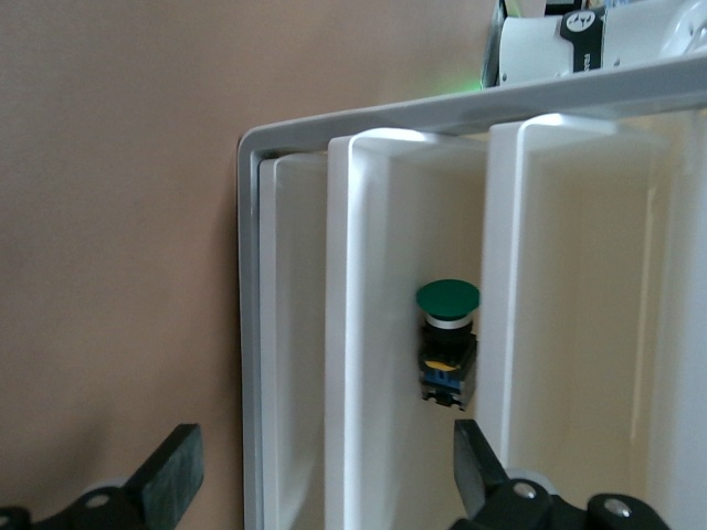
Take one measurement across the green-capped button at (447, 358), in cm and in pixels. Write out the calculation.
Actual span ~ 7.8 cm
Opposite edges: (447, 279), (447, 405)
Span in the image = 405 - 279 = 126 px
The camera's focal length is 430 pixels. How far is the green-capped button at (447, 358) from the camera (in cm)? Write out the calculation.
Depth = focal length * actual span / span in the image = 430 * 7.8 / 126 = 26.6 cm
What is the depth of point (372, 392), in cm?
22.3
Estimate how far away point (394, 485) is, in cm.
24.9
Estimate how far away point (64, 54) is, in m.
0.17
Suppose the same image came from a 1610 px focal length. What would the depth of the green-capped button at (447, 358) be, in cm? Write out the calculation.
Depth = focal length * actual span / span in the image = 1610 * 7.8 / 126 = 99.7 cm
